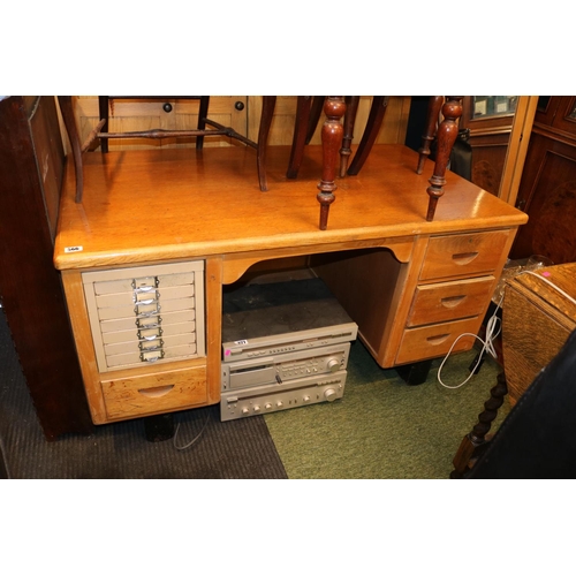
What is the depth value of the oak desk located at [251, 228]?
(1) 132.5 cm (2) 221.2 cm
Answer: (2) 221.2 cm
